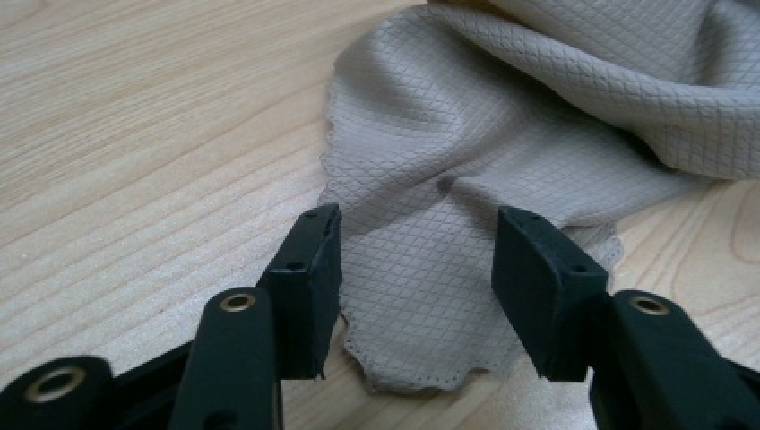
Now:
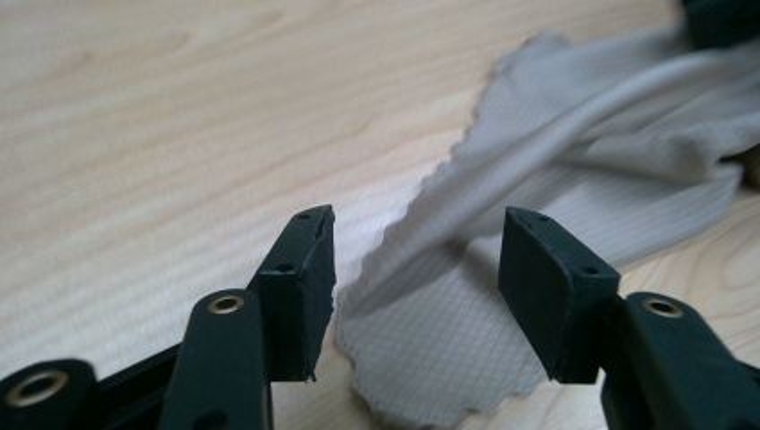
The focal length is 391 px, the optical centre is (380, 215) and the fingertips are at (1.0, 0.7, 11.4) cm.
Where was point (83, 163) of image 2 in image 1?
[44, 122]
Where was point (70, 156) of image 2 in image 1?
[30, 114]
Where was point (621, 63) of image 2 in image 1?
out of view
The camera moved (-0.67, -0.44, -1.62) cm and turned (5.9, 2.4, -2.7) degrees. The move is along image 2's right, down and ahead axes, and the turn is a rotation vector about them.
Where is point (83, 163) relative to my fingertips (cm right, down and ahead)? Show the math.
Same point in image 1: (44, 122)
Lens distortion: small
Without the rotation = (44, 122) rotated by (-5.9, -2.4, 2.7) degrees = (26, 145)
Parallax in x = 26 - 83 = -57 px
Pixels from centre = 26 - 380 = -354 px
Depth = (focal length * move right - pixels from centre * move ahead) / parallax = (391 * (-0.67) - (-354) * (-1.62)) / (-57) = (-261.97 - 573.48) / (-57) = -835.45 / (-57) = 14.7 cm
Right of the camera = (x - centre x) * depth / focal length = (83 - 380) * 14.7 / 391 = -11.2 cm
Down from the camera = (y - centre y) * depth / focal length = (163 - 215) * 14.7 / 391 = -2.0 cm
Offset = (right, down, depth) - fingertips = (-11.2, -2.0, 14.7) - (1.0, 0.7, 11.4) = (-12.2, -2.7, 3.3) cm
Between the fingers? no
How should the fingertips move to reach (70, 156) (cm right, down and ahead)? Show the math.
Same point in image 1: (30, 114)
Lens distortion: small
Without the rotation = (30, 114) rotated by (-5.9, -2.4, 2.7) degrees = (13, 136)
Parallax in x = 13 - 70 = -57 px
Pixels from centre = 13 - 380 = -367 px
Depth = (focal length * move right - pixels from centre * move ahead) / parallax = (391 * (-0.67) - (-367) * (-1.62)) / (-57) = (-261.97 - 594.54) / (-57) = -856.51 / (-57) = 15.0 cm
Right of the camera = (x - centre x) * depth / focal length = (70 - 380) * 15.0 / 391 = -11.9 cm
Down from the camera = (y - centre y) * depth / focal length = (156 - 215) * 15.0 / 391 = -2.3 cm
Offset = (right, down, depth) - fingertips = (-11.9, -2.3, 15.0) - (1.0, 0.7, 11.4) = (-12.9, -3.0, 3.6) cm
Between the fingers? no
